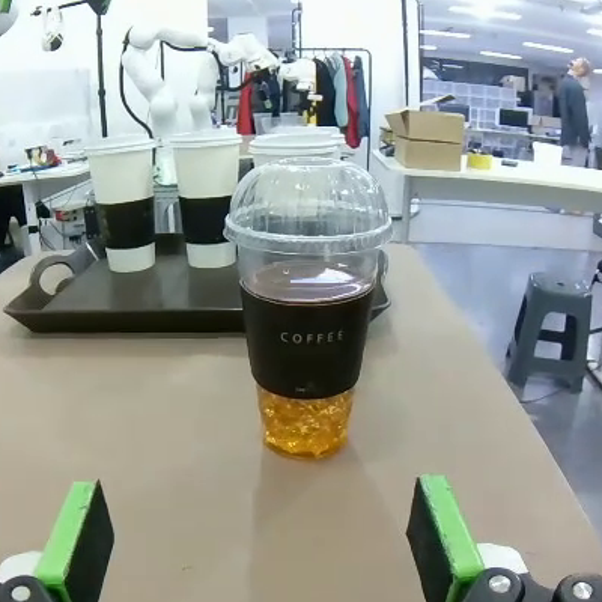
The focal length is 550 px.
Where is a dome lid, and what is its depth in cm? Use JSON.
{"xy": [307, 203], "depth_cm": 26.2}
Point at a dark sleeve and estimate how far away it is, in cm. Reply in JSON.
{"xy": [307, 339], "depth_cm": 28.9}
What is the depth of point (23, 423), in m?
0.379
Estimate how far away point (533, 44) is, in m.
4.991
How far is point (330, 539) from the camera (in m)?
0.274
